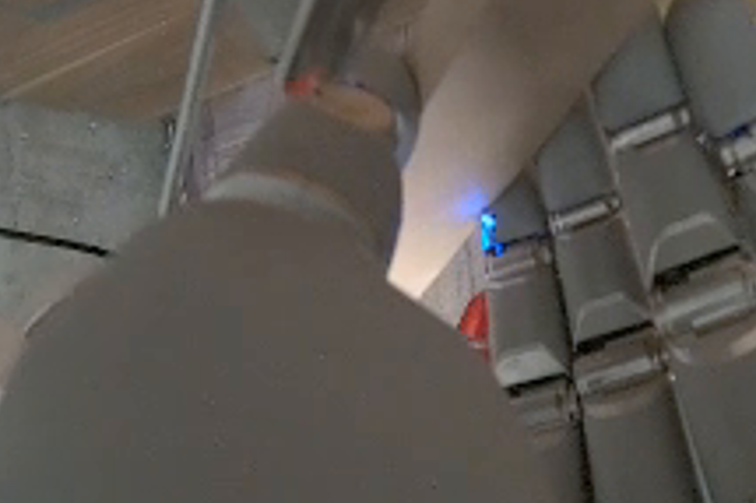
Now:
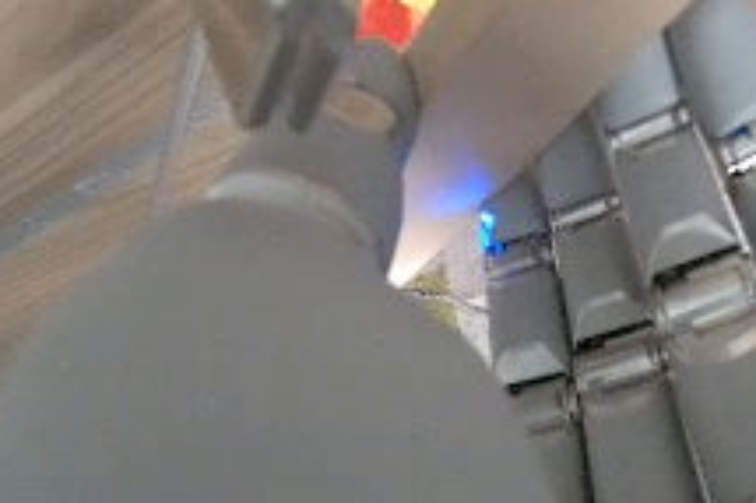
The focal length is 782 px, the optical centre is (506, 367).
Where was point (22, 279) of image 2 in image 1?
out of view
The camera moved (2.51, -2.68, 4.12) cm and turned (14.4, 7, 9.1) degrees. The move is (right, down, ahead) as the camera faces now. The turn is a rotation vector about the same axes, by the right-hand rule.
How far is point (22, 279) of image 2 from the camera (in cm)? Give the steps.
Same point in image 1: out of view, so can't triangulate
Estimated depth: about 63.2 cm
